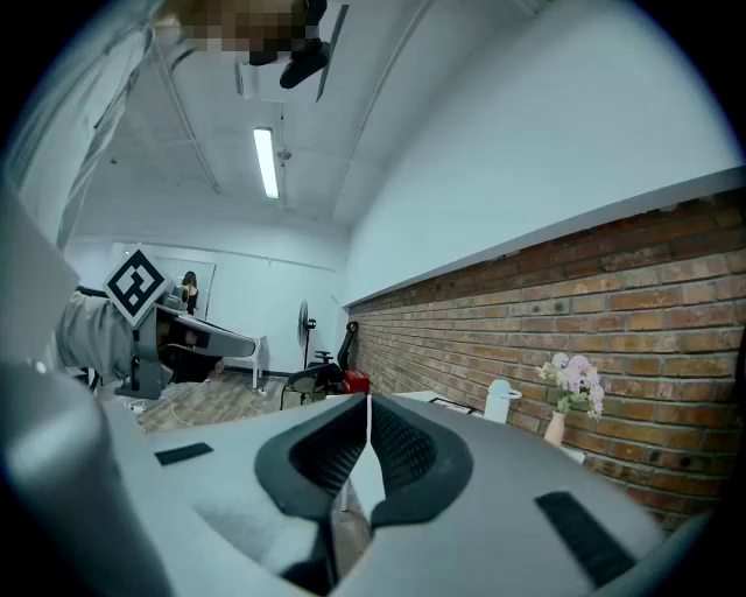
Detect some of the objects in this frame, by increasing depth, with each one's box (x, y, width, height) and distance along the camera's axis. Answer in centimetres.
1. white bottle: [484, 379, 38, 44]; 48.3 cm
2. red box: [344, 370, 26, 24]; 174.7 cm
3. black office chair: [280, 322, 79, 87]; 186.8 cm
4. black electric fan: [297, 300, 19, 70]; 270.2 cm

